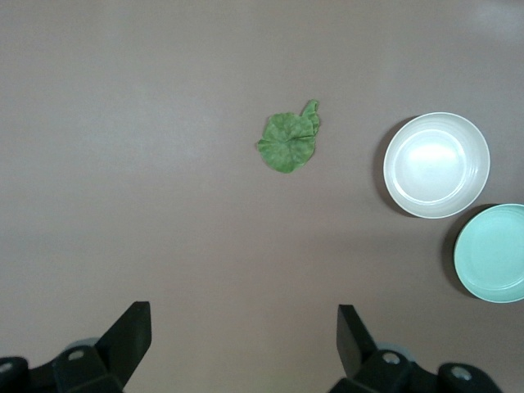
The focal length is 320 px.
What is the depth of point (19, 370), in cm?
9.7
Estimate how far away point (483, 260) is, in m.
0.629
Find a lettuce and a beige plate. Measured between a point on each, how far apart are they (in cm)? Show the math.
Lettuce: pixel (290, 141), depth ≈ 60.8 cm
Beige plate: pixel (436, 164), depth ≈ 60.3 cm
Difference across the image ≈ 28.4 cm
Depth difference = 60.8 − 60.3 = 0.5 cm
Total distance = √(difference across the image² + depth difference²) = √(28.4² + 0.5²) = 28.4 cm
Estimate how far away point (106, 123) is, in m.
0.609
